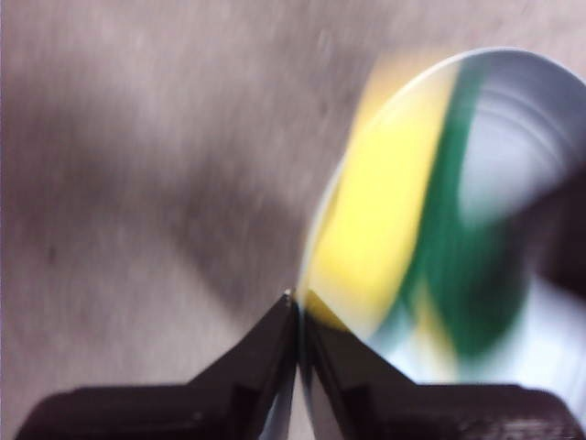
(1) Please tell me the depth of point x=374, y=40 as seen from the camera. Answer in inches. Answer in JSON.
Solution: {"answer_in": 13.5}
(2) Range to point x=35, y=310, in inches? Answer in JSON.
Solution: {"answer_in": 8.2}
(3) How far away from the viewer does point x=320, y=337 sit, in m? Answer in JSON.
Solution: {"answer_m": 0.098}
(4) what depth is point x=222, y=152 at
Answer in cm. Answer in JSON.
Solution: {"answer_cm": 26.7}
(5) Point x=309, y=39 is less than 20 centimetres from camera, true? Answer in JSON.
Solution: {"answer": false}
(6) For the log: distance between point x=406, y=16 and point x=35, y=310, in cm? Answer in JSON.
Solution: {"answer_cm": 35.1}
